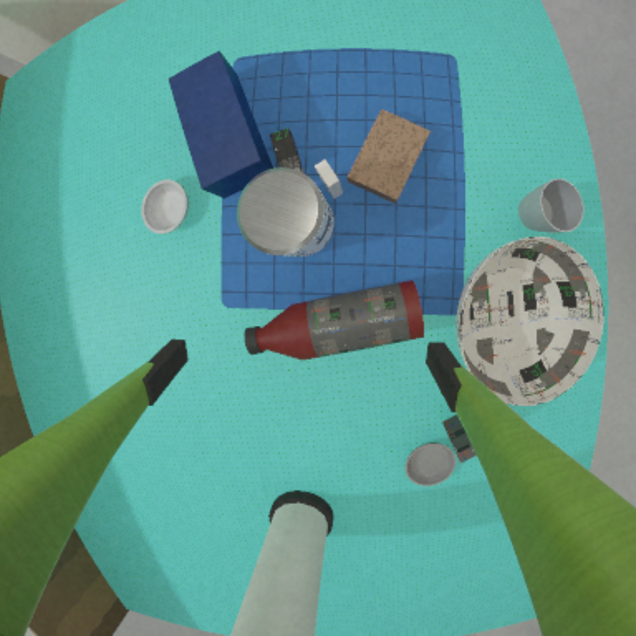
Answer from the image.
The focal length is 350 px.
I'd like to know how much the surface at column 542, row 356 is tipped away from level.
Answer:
53 deg
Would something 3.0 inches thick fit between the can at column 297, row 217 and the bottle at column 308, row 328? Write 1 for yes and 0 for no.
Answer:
0
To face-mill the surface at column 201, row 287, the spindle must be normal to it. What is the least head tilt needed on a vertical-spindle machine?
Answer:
0 deg
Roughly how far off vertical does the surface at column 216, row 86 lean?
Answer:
90 deg
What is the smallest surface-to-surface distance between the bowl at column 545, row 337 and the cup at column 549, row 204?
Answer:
0.5 inches
